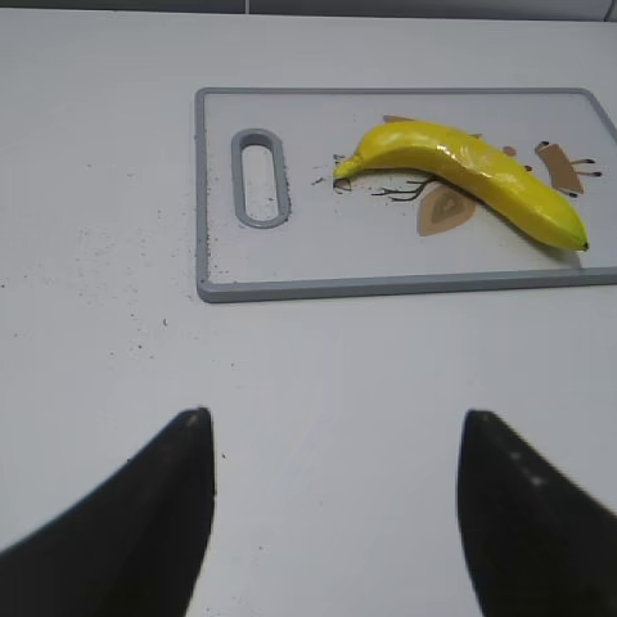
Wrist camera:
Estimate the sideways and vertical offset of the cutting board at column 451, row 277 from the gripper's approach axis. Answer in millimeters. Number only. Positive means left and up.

[-82, -71]

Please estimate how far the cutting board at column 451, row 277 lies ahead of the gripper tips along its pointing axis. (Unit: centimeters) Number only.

30.9

